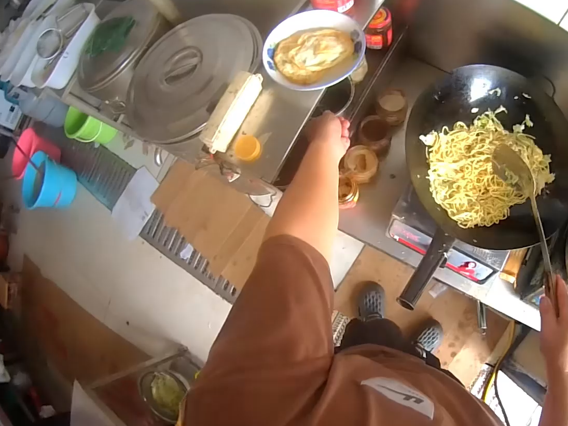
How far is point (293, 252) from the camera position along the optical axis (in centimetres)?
35.4

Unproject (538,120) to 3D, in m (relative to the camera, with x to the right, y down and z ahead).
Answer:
(0.535, -0.213, 0.510)

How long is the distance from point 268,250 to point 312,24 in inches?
15.64

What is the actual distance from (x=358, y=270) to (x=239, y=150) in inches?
36.44

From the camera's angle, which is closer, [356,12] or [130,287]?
[356,12]

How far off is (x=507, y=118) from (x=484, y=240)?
0.290 metres

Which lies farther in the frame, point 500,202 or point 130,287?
point 130,287

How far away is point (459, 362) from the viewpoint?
1.090 metres

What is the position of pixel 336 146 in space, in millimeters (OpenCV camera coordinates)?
(84, -110, 515)

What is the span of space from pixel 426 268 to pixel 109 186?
176.5 centimetres

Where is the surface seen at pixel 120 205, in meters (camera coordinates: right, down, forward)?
(-0.944, -0.047, 1.667)

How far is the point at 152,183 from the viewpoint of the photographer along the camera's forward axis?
5.311ft

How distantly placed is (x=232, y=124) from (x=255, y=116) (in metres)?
0.048

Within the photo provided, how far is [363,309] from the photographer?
3.986 feet

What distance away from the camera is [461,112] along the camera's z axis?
587 millimetres

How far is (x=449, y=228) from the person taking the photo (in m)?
0.532

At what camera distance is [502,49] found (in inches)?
23.68

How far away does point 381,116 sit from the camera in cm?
74.0

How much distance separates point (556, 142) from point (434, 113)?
0.923 feet

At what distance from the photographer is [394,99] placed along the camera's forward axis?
0.722m
